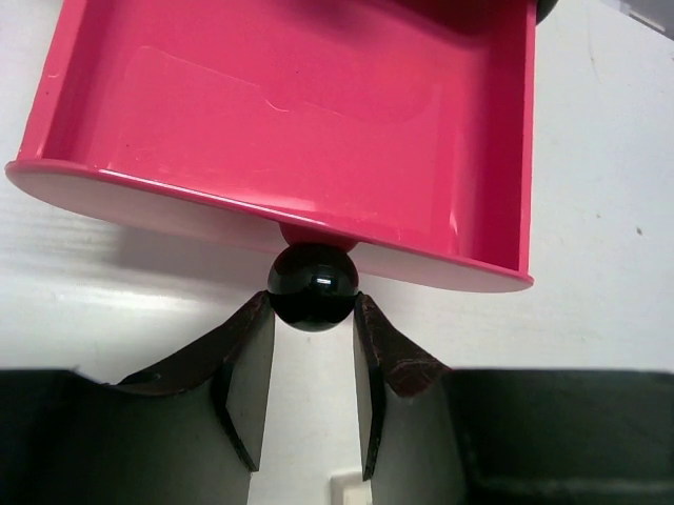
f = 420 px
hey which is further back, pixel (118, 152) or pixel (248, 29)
pixel (248, 29)
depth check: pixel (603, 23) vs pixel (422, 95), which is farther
pixel (603, 23)
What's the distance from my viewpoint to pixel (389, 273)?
around 17.5cm
